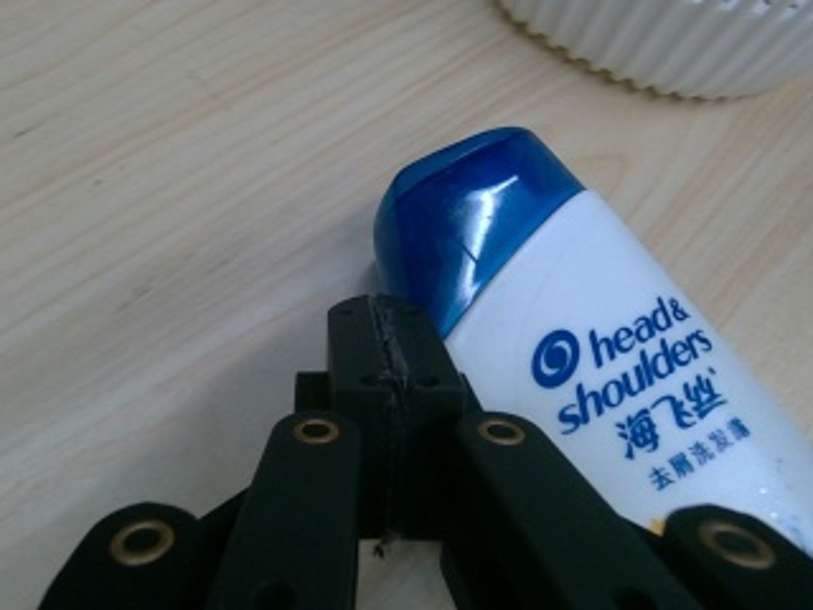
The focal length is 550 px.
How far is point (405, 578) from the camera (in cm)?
9.7
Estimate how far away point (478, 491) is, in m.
0.064
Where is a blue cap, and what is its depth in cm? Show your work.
Location: (473, 196)
Opposite edges: (388, 290), (533, 137)
Span in the image = sqrt((533 - 388)^2 + (290 - 137)^2) = 211 px
Real span: about 3.7 cm
Distance from the camera = focal length * real span / span in the image = 550 * 3.7 / 211 = 9.6 cm
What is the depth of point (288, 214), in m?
0.140
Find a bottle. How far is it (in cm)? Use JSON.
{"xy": [588, 352], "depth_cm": 10.6}
